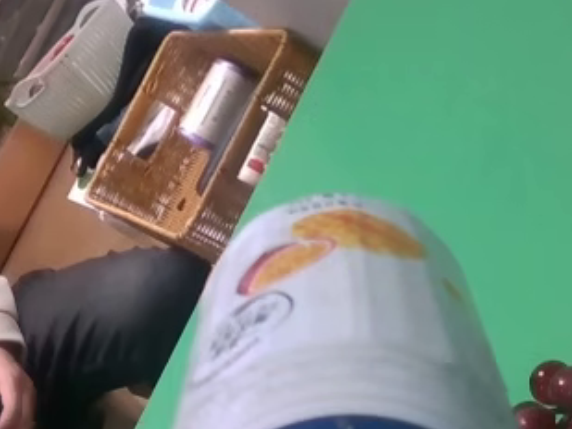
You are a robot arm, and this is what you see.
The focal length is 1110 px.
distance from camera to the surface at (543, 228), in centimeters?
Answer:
About 52.2 cm.
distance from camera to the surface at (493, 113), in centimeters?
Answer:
About 59.8 cm.
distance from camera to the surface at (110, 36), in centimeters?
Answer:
About 143.7 cm.
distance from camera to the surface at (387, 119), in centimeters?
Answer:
About 68.1 cm.
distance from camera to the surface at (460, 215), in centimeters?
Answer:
About 57.7 cm.
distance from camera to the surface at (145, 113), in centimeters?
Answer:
About 137.9 cm.
